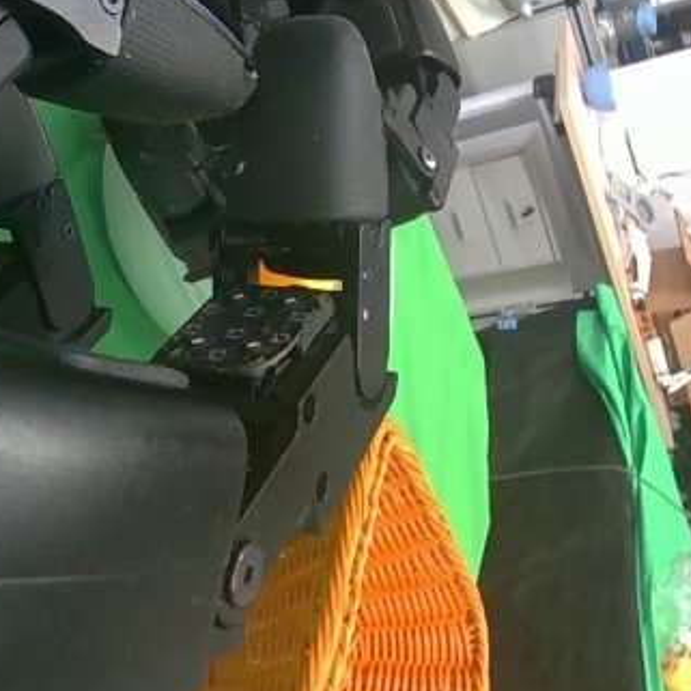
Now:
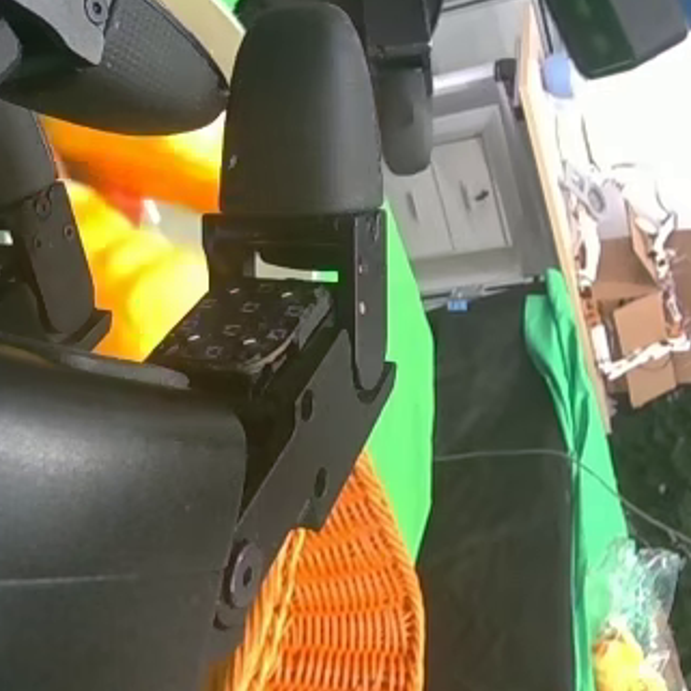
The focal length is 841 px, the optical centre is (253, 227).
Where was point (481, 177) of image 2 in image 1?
[525, 194]
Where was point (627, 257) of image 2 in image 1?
[680, 267]
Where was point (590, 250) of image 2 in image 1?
[642, 262]
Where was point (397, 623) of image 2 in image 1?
[461, 635]
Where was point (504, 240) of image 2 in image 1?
[553, 256]
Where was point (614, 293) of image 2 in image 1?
[669, 305]
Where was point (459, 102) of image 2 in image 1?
[499, 120]
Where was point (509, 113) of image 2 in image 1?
[550, 128]
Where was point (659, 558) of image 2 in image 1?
out of view
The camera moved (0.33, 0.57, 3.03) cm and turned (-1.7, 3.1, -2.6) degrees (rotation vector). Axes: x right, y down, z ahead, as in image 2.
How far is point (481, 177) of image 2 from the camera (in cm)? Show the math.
In image 1: (525, 194)
Lens distortion: small
Corrected for the turn = (525, 194) rotated by (1.7, -3.1, 2.6) degrees = (478, 181)
Disparity in y = 181 - 177 = 4 px, too small to triangulate
Estimated depth ≈ 217.5 cm
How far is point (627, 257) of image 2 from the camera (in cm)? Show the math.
In image 1: (680, 267)
Lens distortion: small
Corrected for the turn = (680, 267) rotated by (1.7, -3.1, 2.6) degrees = (622, 259)
Disparity in x = 622 - 627 = -5 px, too small to triangulate
Estimated depth ≈ 217.8 cm
